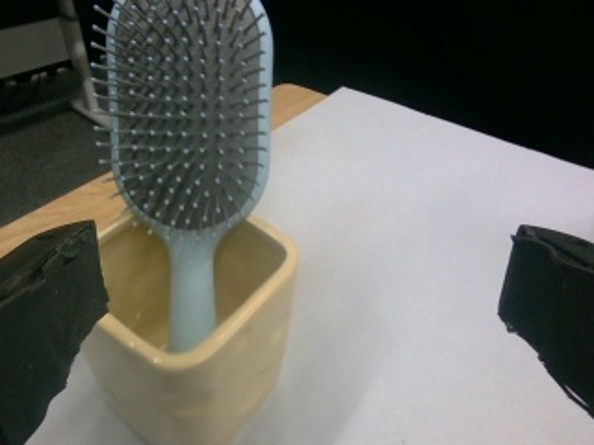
What's the distance from my viewpoint to the cup at (206, 381)? Give it in metres. Reply in plain English.
=> The range from the camera to the cup at (206, 381) is 0.144m.
Let me know whether the hairbrush at (190, 121) is farther from the camera than 0.08m. Yes or no?
=> Yes.
If I'm looking through this camera, how far away is point (158, 418)? Give it in metres. Reply in plain English.
=> Point (158, 418) lies at roughly 0.165m from the camera.
Tell me if point (84, 132) is farther away than point (368, 117). Yes or no?
=> Yes.
Point (474, 193) closer than point (106, 240)? Yes or no?
=> No.
Relative to the camera, is point (153, 245) nearer than point (344, 325)? Yes or no?
=> Yes.
